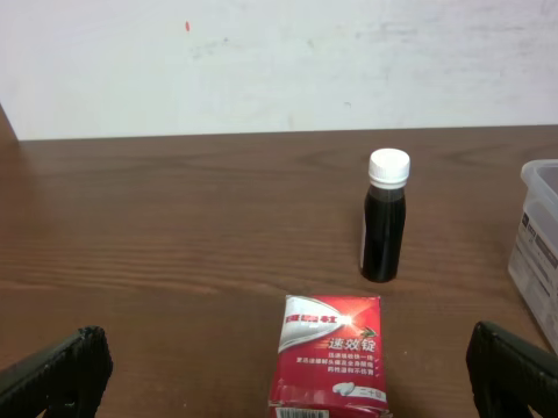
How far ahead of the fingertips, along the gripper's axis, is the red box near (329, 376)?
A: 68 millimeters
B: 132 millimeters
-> A: 68 millimeters
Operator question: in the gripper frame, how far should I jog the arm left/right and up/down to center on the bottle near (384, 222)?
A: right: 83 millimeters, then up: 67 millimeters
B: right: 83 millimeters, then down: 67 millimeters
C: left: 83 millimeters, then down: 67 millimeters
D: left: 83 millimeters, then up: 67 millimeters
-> B: right: 83 millimeters, then down: 67 millimeters
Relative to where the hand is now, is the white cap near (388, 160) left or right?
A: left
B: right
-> B: right
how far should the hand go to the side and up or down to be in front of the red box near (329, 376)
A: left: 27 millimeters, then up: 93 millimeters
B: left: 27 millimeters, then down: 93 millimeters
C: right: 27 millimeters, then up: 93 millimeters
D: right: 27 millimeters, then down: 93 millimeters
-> D: right: 27 millimeters, then down: 93 millimeters
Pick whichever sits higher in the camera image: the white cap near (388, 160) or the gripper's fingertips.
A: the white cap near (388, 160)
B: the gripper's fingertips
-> A: the white cap near (388, 160)
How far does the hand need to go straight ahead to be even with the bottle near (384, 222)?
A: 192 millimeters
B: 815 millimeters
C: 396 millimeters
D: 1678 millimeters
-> A: 192 millimeters
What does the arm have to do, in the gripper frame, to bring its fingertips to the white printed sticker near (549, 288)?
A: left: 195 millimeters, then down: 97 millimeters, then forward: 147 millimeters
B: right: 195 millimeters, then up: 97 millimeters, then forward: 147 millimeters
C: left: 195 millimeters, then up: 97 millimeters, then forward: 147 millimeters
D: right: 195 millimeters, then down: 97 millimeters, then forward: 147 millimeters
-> D: right: 195 millimeters, then down: 97 millimeters, then forward: 147 millimeters
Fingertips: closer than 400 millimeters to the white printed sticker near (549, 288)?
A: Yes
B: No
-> A: Yes
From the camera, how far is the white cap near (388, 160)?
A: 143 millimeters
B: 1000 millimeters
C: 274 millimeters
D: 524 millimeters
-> C: 274 millimeters
